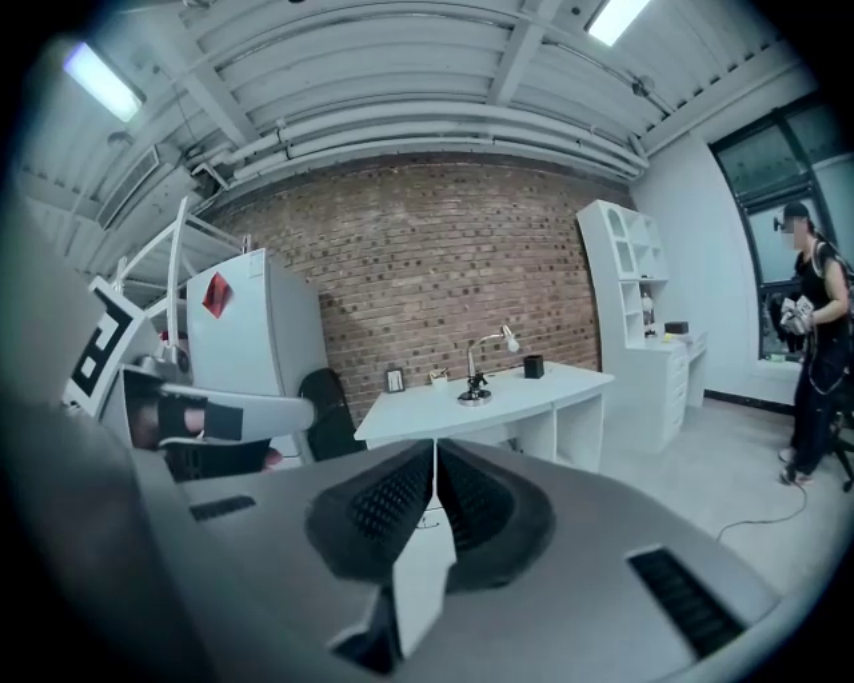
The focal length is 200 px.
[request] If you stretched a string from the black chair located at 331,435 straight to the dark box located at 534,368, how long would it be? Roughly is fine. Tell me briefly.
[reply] roughly 1.13 metres
